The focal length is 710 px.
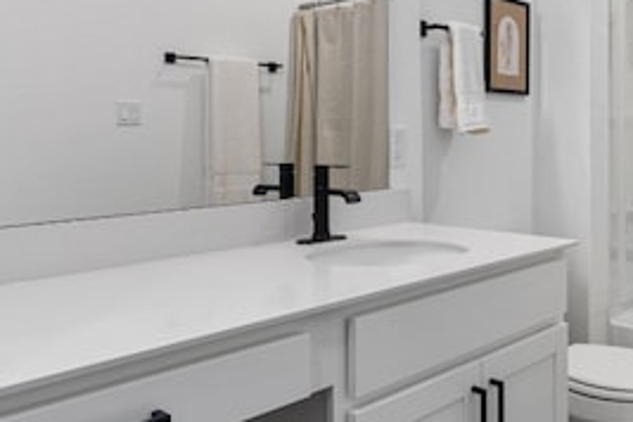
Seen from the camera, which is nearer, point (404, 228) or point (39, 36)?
point (39, 36)

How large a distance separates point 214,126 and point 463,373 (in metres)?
0.75

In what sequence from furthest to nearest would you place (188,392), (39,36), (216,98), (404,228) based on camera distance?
(404,228)
(216,98)
(39,36)
(188,392)

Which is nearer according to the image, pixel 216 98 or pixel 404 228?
pixel 216 98

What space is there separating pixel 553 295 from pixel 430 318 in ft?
1.54

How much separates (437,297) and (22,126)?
82cm

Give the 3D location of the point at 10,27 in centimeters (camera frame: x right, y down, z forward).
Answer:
(-53, -33, 131)

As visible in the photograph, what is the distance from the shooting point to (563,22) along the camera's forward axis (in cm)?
252

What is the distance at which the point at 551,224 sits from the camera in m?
2.61

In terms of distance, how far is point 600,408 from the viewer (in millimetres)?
1995

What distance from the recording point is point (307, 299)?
1191 mm

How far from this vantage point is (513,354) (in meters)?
1.55

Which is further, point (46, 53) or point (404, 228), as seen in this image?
point (404, 228)

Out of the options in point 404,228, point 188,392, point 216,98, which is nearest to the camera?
point 188,392

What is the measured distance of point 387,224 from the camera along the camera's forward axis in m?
1.99

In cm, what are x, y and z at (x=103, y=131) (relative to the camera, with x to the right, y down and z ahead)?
(-41, -16, 144)

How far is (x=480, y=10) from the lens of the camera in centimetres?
229

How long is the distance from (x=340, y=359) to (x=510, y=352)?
50 centimetres

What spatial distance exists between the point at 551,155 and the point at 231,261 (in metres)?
1.55

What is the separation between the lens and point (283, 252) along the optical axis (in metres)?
1.63

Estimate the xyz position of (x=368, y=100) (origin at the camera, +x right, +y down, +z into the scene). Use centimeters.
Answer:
(15, -30, 189)

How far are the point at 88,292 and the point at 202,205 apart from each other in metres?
0.38

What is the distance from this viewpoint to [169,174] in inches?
60.7
